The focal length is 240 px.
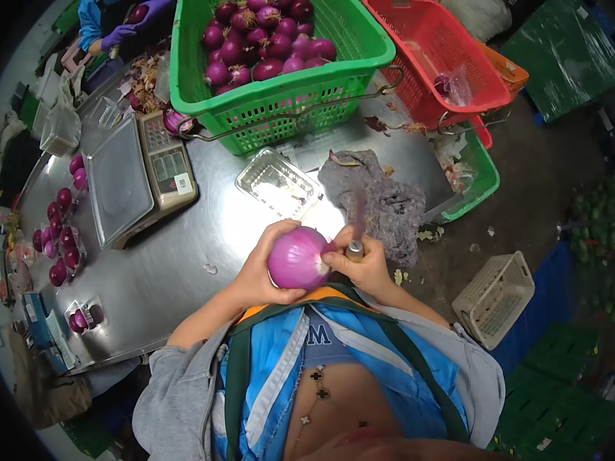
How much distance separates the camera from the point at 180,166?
1.896ft

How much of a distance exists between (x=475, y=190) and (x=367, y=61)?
950 millimetres

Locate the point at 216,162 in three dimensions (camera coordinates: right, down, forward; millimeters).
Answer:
(-259, -187, 614)

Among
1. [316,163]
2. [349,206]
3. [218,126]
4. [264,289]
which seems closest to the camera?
[264,289]

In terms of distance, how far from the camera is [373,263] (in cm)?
28.5

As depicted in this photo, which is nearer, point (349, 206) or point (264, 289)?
point (264, 289)

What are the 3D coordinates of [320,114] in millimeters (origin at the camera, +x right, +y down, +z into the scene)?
(26, -271, 506)

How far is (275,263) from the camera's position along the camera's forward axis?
299mm

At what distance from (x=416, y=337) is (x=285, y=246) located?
0.201 metres

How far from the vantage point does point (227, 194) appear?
603mm

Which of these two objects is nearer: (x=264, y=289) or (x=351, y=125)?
(x=264, y=289)

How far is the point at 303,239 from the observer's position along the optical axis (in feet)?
0.971

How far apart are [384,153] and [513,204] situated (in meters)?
2.010

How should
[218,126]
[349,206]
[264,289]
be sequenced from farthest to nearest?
[349,206]
[218,126]
[264,289]

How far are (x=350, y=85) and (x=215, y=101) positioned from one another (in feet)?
0.895

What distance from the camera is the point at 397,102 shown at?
24.55 inches

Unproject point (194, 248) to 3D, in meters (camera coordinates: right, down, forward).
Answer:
(-0.311, 0.051, 0.596)

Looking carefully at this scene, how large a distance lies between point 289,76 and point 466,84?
0.933 meters

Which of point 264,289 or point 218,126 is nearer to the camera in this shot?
point 264,289

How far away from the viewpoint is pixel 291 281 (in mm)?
290

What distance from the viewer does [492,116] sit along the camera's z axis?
126.9 cm

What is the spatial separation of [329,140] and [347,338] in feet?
1.767

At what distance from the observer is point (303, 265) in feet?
0.936
